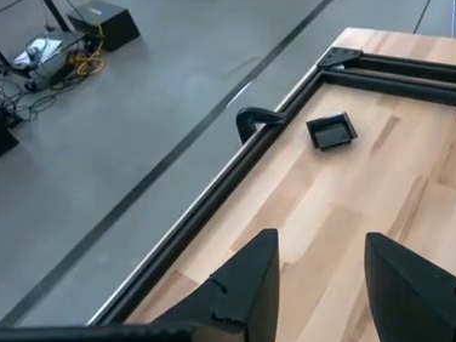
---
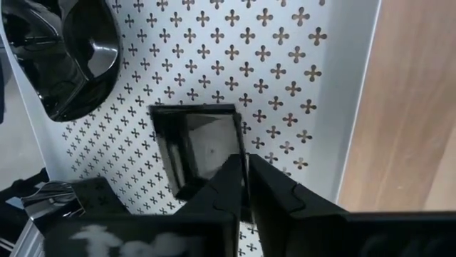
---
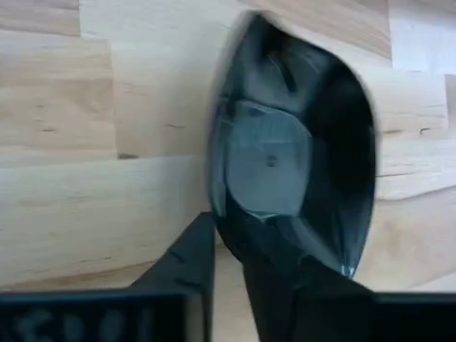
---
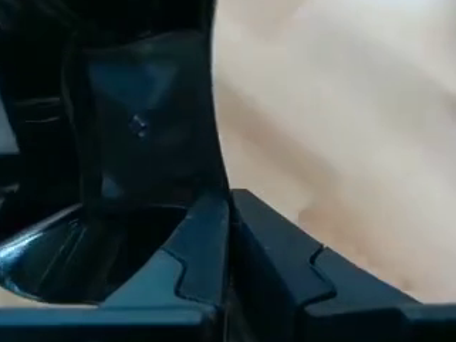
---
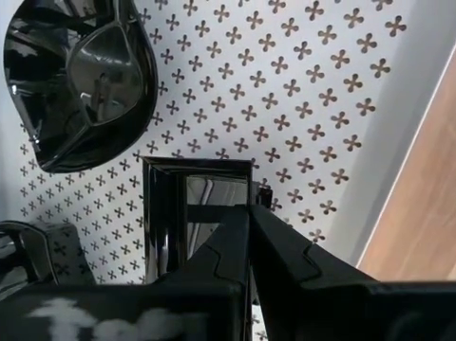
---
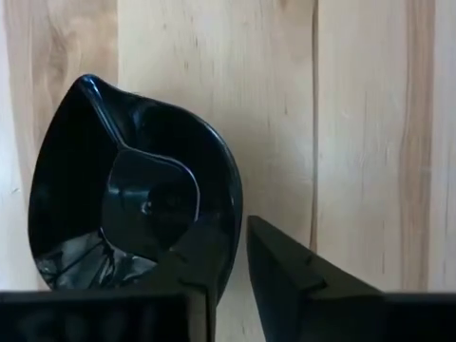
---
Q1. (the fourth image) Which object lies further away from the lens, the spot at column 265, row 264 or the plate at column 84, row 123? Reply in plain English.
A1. The plate at column 84, row 123, it's more distant.

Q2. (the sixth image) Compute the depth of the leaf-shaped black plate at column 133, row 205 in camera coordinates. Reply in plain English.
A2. The leaf-shaped black plate at column 133, row 205 sits about 0.4 feet away.

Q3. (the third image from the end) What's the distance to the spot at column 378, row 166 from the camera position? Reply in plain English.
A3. I'd estimate 0.9 feet.

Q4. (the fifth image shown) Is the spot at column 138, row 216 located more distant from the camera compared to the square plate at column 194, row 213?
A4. Yes.

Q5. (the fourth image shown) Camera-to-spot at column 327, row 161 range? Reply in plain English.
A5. 0.9 feet, roughly.

